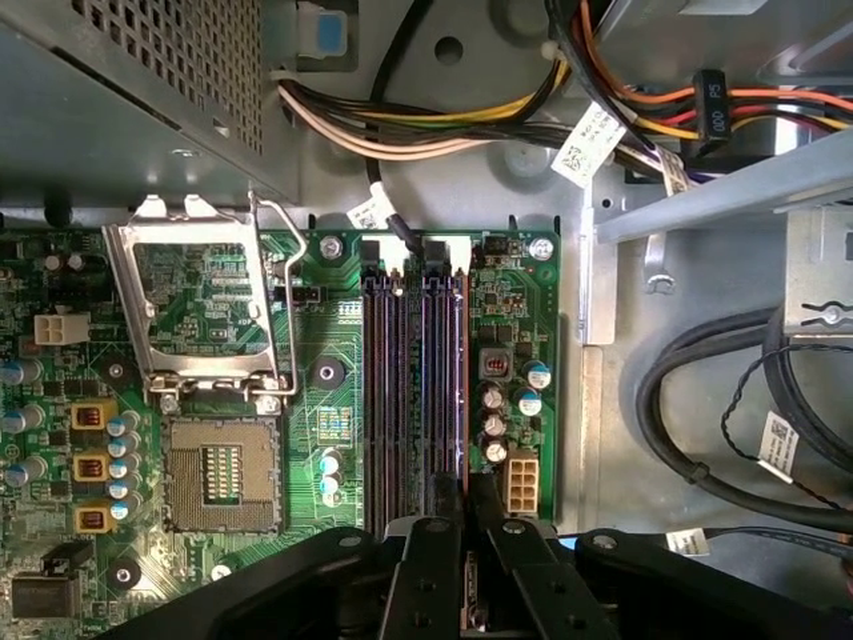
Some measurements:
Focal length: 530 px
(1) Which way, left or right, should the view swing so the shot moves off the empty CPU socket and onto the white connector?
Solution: right
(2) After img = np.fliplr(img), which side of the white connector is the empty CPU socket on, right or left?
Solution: right
